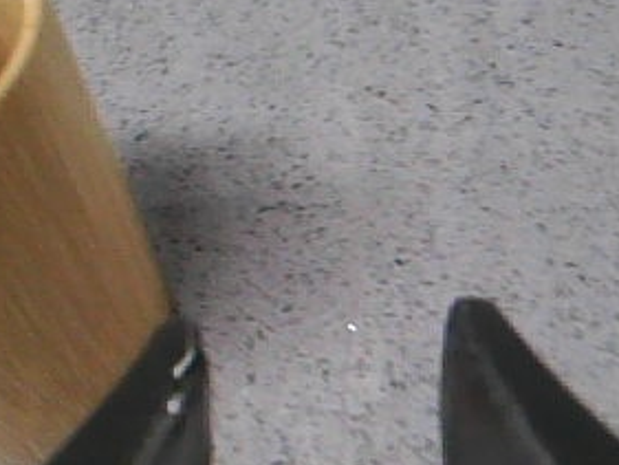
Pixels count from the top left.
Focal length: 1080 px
lens-to-surface at [82, 258] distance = 239 millimeters.
sensor-to-surface at [615, 206] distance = 321 millimeters.
depth order the surface at [18, 320] vs the surface at [463, 31] - farther = The surface at [463, 31].
camera range to the surface at [468, 272] = 314 millimeters.
camera-nearest of the surface at [283, 12] and the surface at [565, 342] = The surface at [565, 342].
the surface at [615, 206] → the surface at [18, 320] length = 177 millimeters.
